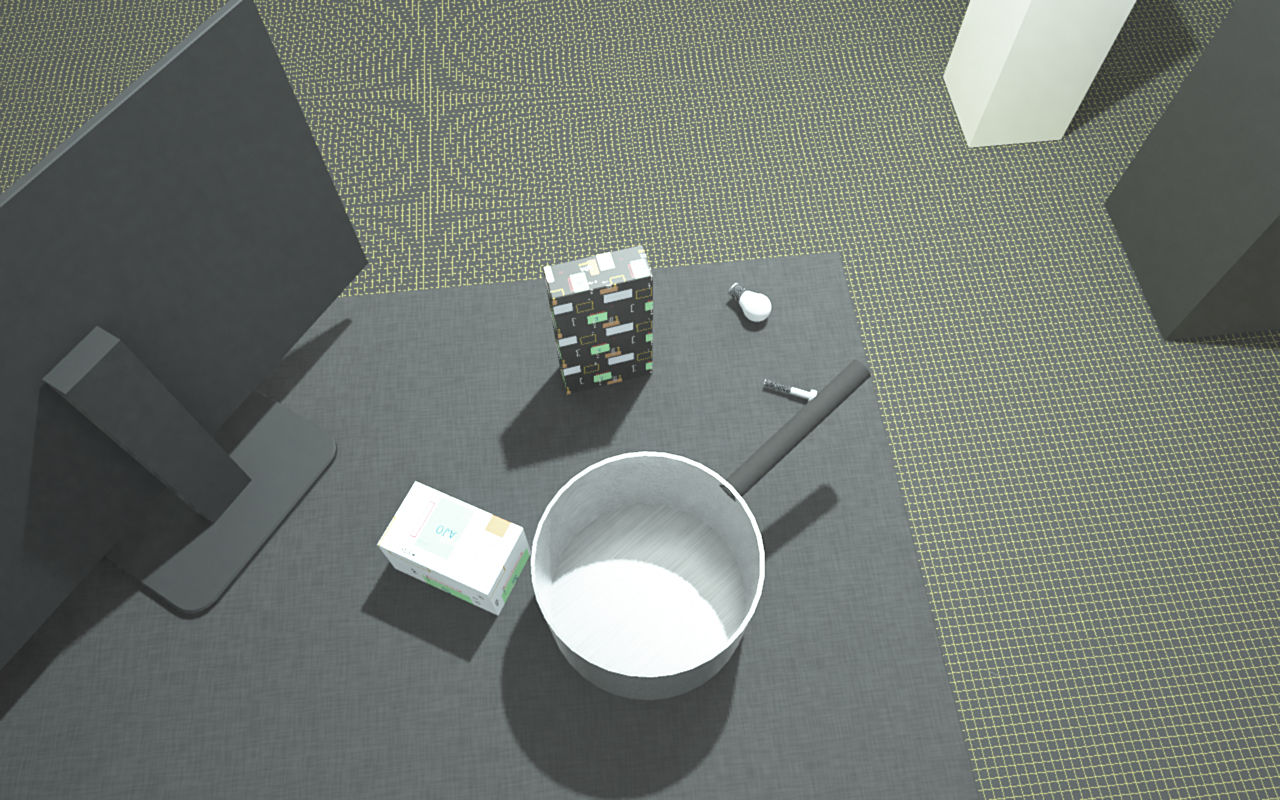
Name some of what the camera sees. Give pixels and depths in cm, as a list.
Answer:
- box [456, 547]: 85.5 cm
- bulb [751, 303]: 102.9 cm

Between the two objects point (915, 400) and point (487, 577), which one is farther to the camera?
point (915, 400)

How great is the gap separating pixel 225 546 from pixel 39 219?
38.8cm

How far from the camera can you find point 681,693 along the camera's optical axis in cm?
85.7

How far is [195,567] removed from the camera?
0.911 m

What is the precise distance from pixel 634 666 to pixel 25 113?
229.4 centimetres

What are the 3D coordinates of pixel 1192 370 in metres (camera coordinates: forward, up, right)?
(1.940, 0.061, 1.144)

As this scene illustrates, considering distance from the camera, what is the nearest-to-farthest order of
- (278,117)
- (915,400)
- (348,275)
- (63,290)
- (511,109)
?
(63,290), (278,117), (348,275), (915,400), (511,109)

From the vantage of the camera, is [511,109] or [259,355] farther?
[511,109]

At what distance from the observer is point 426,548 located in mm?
855

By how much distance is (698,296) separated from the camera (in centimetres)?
106.9

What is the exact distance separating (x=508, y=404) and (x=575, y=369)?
0.297ft

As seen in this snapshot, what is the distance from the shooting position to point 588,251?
2.096 meters

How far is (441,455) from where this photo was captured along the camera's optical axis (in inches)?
38.46

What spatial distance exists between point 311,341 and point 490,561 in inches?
14.54

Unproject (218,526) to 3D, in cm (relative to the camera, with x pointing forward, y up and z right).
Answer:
(93.1, -12.6, -41.9)

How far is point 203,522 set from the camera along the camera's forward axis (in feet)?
3.062

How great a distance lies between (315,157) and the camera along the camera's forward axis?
2.803 ft
